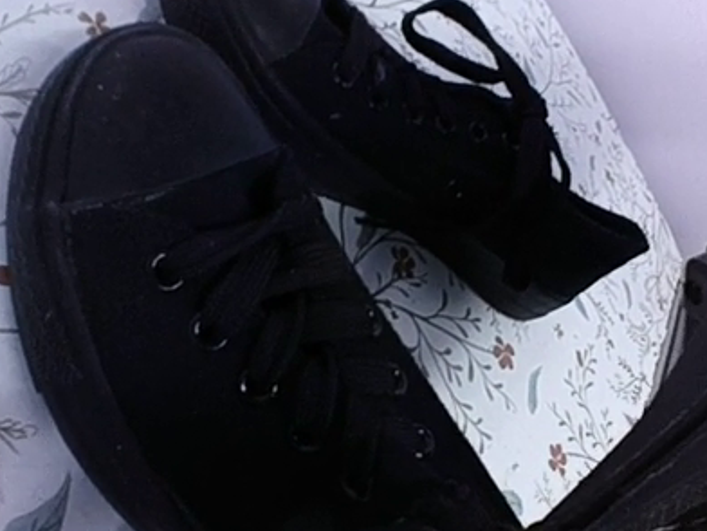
the point at (323, 434) camera range (cm) ... 13.9
larger camera distance the point at (525, 11) or the point at (237, 259) ... point at (525, 11)
the point at (688, 428) depth value (cm) ... 12.1
3D dist the point at (49, 228) to the point at (323, 434) (cm) ... 7.7
the point at (543, 161) camera range (cm) ... 23.1
